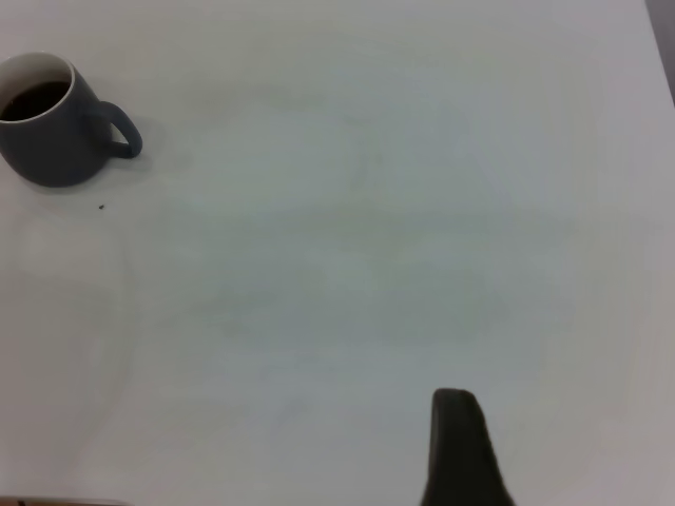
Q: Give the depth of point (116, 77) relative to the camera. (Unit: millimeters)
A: ~608 millimeters
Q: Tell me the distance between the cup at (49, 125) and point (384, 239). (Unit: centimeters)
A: ~27.3 centimeters
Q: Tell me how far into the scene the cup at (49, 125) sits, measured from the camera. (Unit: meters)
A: ~0.489 meters
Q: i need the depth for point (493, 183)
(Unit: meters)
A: ~0.552 meters
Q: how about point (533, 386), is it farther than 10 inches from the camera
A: Yes
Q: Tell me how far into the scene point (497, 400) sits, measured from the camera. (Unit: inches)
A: ~18.3 inches
